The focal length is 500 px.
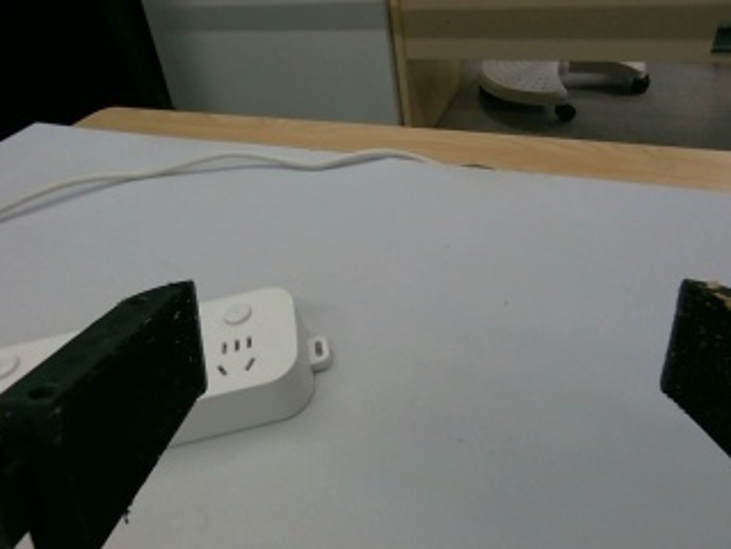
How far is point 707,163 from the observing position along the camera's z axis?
1.312 ft

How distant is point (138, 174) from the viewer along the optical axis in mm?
484

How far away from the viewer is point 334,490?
220 mm

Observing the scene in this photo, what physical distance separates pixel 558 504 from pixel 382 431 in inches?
3.26

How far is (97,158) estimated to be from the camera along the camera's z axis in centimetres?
54.7

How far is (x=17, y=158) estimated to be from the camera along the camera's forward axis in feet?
1.92

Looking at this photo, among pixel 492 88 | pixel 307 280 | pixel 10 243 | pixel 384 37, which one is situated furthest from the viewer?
pixel 492 88

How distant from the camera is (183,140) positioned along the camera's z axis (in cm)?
54.4

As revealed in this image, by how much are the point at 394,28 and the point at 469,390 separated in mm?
1320

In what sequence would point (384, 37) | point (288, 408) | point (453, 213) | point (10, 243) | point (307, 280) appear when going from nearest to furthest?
point (288, 408), point (307, 280), point (453, 213), point (10, 243), point (384, 37)

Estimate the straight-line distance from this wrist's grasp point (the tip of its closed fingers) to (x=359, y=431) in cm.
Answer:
14.6

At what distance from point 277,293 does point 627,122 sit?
160.6cm

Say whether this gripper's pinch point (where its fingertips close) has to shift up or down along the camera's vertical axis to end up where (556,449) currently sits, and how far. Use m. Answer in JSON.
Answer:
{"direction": "down", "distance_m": 0.071}

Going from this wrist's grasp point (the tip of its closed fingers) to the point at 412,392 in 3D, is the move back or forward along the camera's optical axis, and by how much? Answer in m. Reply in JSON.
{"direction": "forward", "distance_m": 0.139}

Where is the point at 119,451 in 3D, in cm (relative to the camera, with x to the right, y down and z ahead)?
(-3.5, 2.5, 7.1)

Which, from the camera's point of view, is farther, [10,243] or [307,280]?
[10,243]

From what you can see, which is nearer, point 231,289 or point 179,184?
point 231,289

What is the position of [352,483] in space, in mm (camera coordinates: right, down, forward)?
(-5, 93, 221)

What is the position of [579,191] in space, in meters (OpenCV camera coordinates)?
(0.159, -0.062, 0.362)

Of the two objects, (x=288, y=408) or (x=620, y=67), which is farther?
(x=620, y=67)

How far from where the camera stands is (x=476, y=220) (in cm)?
35.3

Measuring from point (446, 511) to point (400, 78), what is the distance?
1.40 m

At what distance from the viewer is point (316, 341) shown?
0.28 metres

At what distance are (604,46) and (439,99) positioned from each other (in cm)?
60.5

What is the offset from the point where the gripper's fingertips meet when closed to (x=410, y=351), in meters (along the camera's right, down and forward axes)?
(0.011, 0.036, 0.160)

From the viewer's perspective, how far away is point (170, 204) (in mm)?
439

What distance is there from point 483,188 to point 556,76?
4.932 feet
